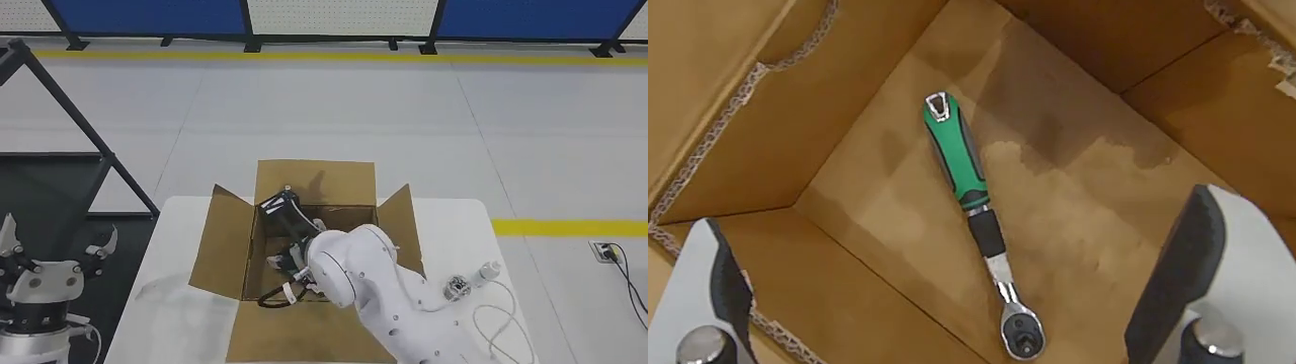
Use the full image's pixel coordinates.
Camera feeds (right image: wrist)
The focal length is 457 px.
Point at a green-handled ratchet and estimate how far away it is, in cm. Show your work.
Pixel: (982, 226)
Endpoints: (937, 92), (1031, 360)
Size in the image = √((1031 − 937)² + (360 − 92)²) = 284 px
Physical size ≈ 19.9 cm
Distance = focal length × physical size ÷ size in the image = 457 × 19.9 ÷ 284 = 32.0 cm
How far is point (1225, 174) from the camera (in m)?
0.32
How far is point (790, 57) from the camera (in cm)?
20.8
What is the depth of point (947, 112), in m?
0.31
